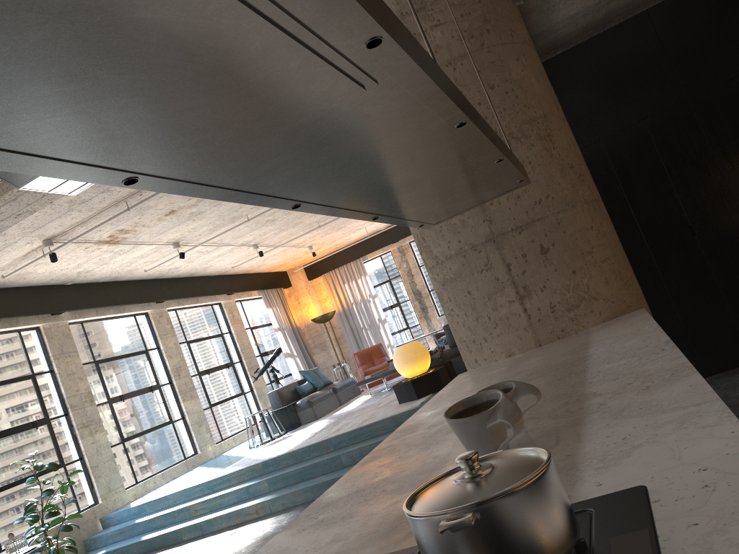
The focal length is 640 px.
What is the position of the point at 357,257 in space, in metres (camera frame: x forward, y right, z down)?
(15.32, -0.29, -0.46)

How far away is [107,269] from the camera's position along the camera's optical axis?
926cm

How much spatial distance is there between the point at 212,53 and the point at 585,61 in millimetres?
5381

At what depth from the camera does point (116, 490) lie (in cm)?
880

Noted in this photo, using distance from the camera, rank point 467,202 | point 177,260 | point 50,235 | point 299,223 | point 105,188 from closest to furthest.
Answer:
1. point 467,202
2. point 105,188
3. point 50,235
4. point 177,260
5. point 299,223

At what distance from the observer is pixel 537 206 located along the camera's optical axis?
3.27 meters

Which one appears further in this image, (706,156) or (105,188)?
(105,188)

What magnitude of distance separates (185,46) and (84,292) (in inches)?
375

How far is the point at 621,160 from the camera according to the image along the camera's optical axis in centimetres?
545

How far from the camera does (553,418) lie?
156 cm

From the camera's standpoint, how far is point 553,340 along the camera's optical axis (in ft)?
10.6

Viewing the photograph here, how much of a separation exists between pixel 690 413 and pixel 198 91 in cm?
101

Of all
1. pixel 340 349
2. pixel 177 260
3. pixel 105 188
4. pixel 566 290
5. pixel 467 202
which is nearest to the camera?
pixel 467 202

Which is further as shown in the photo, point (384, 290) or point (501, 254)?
point (384, 290)

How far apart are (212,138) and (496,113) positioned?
2.52m

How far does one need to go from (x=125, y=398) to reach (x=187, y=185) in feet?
30.5

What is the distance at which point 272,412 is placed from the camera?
32.2ft

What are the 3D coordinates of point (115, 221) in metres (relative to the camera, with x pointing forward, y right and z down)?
(7.39, -2.93, -0.64)

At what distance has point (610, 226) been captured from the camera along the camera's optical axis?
3488 mm

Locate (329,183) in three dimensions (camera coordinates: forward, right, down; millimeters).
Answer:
(1642, -103, -240)

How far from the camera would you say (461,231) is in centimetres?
338

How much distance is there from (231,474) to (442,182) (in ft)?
21.0
